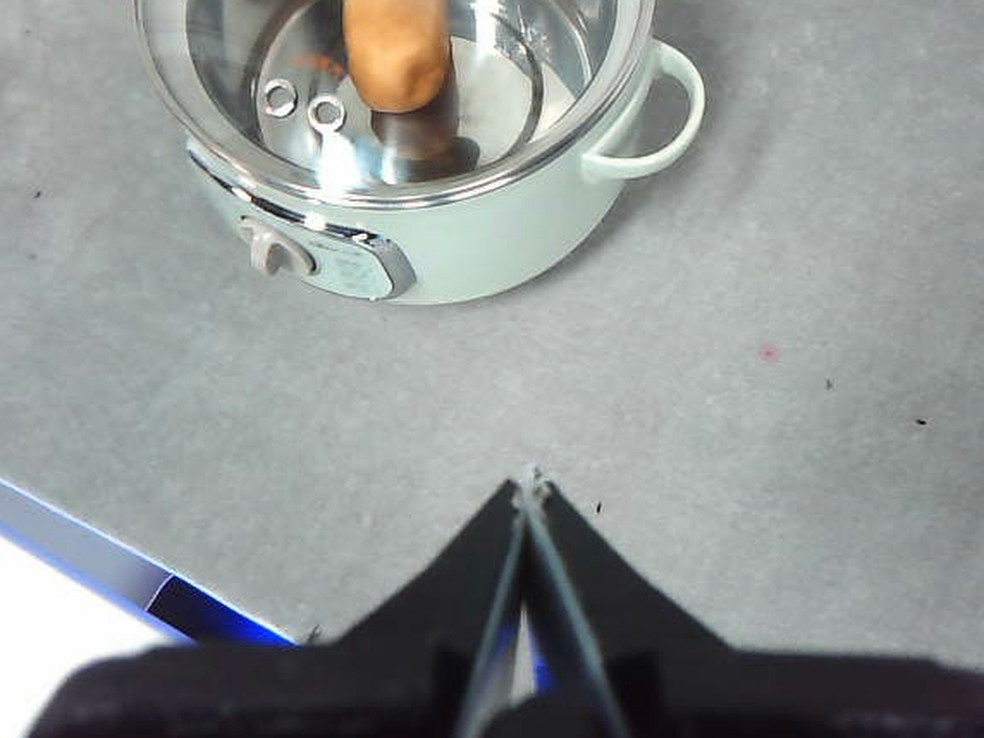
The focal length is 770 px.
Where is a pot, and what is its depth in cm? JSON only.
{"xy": [470, 229], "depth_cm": 35.4}
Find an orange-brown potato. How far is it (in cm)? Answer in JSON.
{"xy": [396, 38], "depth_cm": 37.3}
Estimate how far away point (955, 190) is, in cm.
47.5
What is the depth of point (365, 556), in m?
0.418
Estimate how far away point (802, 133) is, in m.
0.488
